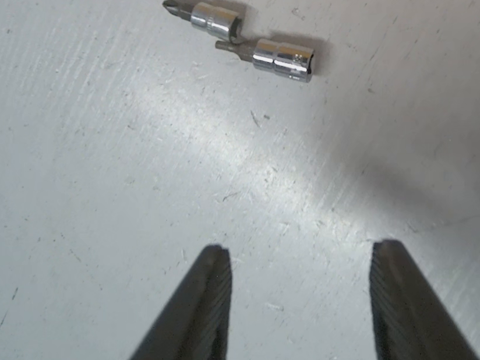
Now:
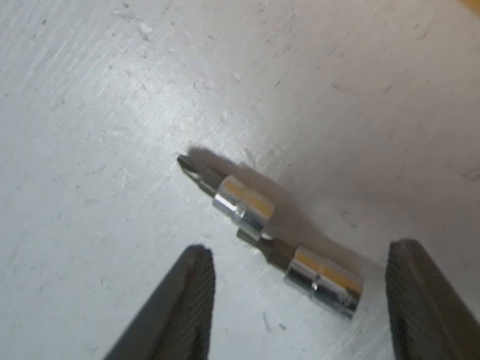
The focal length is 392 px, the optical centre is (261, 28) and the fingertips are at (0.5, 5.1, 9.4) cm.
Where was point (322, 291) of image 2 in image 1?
[283, 68]
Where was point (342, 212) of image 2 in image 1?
[292, 9]
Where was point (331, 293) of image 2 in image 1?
[290, 68]
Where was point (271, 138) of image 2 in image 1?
out of view
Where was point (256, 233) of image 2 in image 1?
[227, 39]
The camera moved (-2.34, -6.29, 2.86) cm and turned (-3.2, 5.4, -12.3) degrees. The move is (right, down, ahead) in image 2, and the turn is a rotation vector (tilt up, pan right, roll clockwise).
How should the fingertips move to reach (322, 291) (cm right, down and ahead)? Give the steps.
Same point in image 1: (283, 68)
Lens distortion: small
With the camera's turn undone = (283, 68) rotated by (3.2, -5.4, 12.3) degrees = (240, 46)
Disparity in y = 46 - 291 = -245 px
Pixels from centre = 46 - 28 = 18 px
Depth = (focal length * move down - pixels from centre * move ahead) / disparity = (392 * (-6.29) - 18 * 2.86) / (-245) = (-2465.68 - 51.48) / (-245) = -2517.16 / (-245) = 10.3 cm
Right of the camera ≈ 1.6 cm
Down from the camera ≈ 6.5 cm
From the fingertips = (right, down, depth) - fingertips = (1.6, 6.5, 10.3) - (0.5, 5.1, 9.4) = (1.1, 1.4, 0.9) cm
Would closing now pinch that exact spot? maybe
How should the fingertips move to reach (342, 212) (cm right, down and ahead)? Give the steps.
Same point in image 1: (292, 9)
Lens distortion: small
With the camera's turn undone = (292, 9) rotated by (3.2, -5.4, 12.3) degrees = (261, -10)
Disparity in y = -10 - 212 = -222 px
Pixels from centre = -10 - 28 = -38 px
Depth = (focal length * move down - pixels from centre * move ahead) / disparity = (392 * (-6.29) - (-38) * 2.86) / (-222) = (-2465.68 - (-108.68)) / (-222) = -2357 / (-222) = 10.6 cm
Right of the camera ≈ 2.2 cm
Down from the camera ≈ 4.6 cm
From the fingertips = (right, down, depth) - fingertips = (2.2, 4.6, 10.6) - (0.5, 5.1, 9.4) = (1.7, -0.5, 1.2) cm
Would closing now pinch that exact spot? maybe
